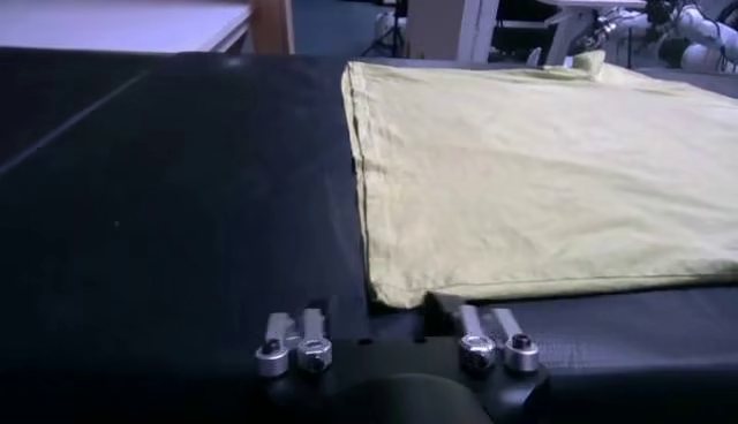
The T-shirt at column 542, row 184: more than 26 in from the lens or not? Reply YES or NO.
NO
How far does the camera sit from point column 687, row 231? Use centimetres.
Close to 30.0 cm.
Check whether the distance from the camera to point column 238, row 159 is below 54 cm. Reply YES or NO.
YES
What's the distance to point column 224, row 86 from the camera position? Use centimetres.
Estimated at 51.8 cm.
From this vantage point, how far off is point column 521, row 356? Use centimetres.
Its depth is about 15.4 cm.
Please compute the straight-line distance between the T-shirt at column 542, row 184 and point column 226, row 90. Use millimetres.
Close to 410 mm.
